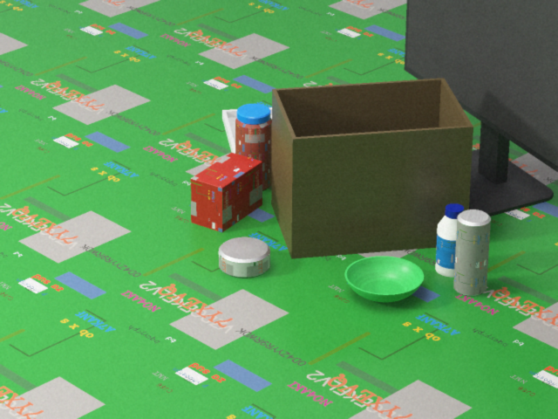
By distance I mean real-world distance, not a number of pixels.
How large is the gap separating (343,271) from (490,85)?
0.452 meters

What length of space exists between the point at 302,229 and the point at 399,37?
979mm

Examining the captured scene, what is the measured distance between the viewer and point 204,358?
121.59 inches

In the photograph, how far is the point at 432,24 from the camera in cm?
364.4

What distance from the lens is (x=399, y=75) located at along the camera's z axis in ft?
13.261

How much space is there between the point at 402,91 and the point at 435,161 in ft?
0.651

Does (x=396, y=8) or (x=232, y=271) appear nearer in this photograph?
(x=232, y=271)

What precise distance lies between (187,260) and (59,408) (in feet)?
1.569

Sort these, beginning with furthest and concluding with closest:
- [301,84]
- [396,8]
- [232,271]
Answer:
1. [396,8]
2. [301,84]
3. [232,271]

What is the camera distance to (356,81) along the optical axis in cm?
401.4

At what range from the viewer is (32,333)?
315.1cm

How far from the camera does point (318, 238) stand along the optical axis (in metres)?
3.359

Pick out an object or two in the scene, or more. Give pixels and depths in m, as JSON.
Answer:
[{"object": "jar", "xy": [255, 137], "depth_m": 3.526}, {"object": "can", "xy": [472, 252], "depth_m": 3.220}]

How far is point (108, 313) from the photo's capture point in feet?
10.514

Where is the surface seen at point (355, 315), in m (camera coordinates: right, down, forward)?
(0.121, 0.167, 3.205)

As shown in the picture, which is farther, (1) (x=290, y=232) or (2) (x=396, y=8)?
(2) (x=396, y=8)

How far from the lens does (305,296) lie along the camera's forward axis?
3258 mm

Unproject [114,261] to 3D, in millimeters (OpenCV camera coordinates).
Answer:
(-272, 86, 3356)
